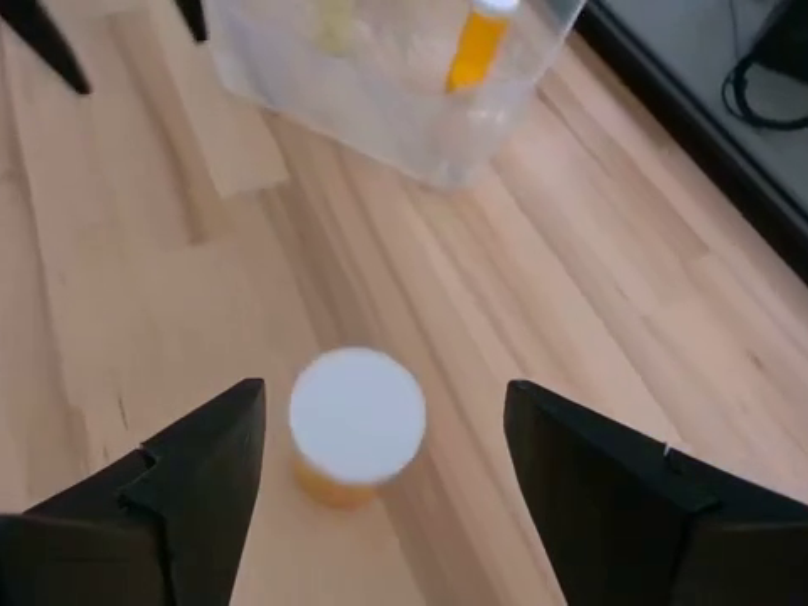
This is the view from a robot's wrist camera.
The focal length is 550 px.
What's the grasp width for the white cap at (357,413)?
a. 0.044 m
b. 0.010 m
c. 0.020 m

a

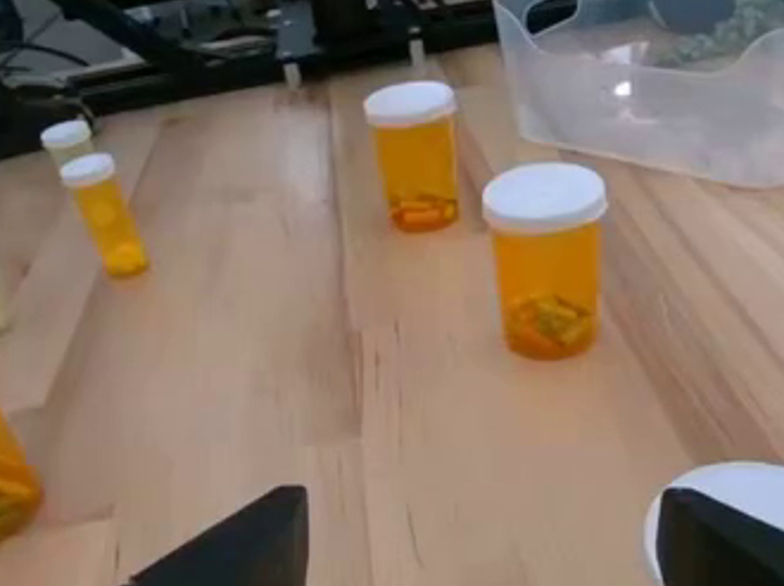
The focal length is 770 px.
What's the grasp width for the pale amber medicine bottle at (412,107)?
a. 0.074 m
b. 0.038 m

b

